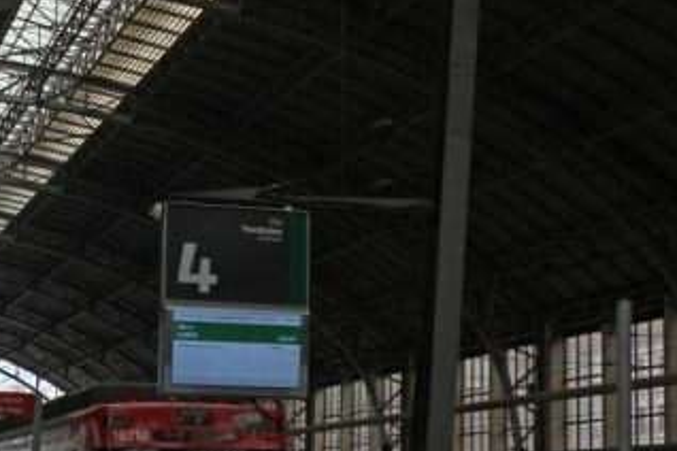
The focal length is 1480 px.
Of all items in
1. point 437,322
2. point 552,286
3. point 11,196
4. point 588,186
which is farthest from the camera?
point 11,196

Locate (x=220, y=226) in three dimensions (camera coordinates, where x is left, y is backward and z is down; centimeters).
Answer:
(121, -1526, 1)

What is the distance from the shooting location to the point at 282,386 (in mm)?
15720

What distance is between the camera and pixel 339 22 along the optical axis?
39.3 meters

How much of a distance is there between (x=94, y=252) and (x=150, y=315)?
8.69 metres

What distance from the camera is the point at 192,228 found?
49.4ft

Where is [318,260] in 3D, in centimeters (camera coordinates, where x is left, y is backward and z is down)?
(84, -6270, 149)

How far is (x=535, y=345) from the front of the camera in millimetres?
56818

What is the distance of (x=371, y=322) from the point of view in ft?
208

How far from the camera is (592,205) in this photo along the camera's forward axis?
46524mm

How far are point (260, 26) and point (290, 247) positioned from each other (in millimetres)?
24031

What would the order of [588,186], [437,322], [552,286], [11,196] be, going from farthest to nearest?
[11,196]
[552,286]
[588,186]
[437,322]

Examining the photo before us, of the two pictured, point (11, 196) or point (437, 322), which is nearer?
point (437, 322)

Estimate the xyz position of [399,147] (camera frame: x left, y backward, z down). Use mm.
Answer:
(-1935, -47128, -2468)

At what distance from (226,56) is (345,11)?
6426mm

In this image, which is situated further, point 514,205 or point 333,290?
point 333,290

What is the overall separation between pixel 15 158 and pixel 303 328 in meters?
42.6

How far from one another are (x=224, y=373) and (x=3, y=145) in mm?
43060

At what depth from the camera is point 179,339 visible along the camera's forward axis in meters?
15.1

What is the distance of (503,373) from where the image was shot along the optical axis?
181ft

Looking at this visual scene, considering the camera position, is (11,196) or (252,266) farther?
(11,196)

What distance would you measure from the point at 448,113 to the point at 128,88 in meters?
32.9

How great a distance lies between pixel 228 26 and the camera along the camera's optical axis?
41.0 metres
